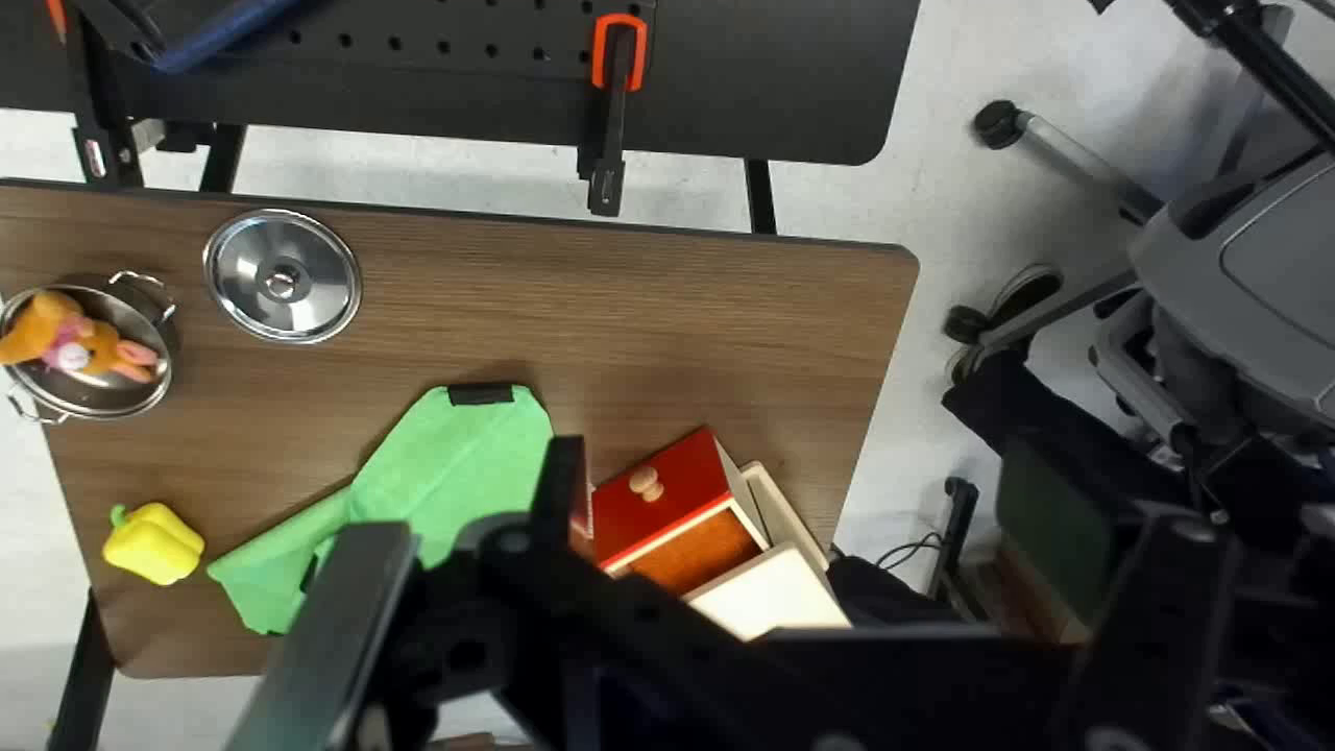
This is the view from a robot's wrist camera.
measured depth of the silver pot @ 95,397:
0.514 metres
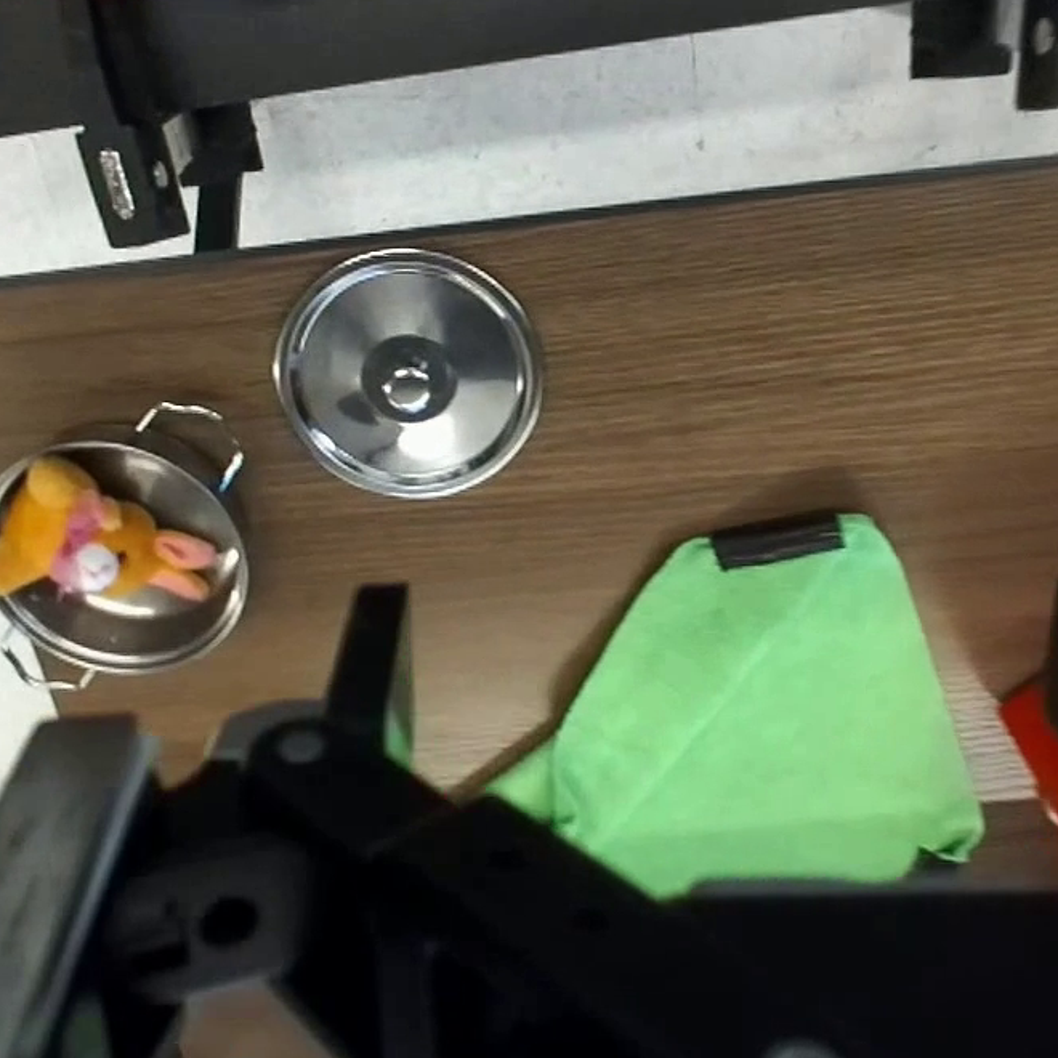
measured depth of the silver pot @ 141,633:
0.456 metres
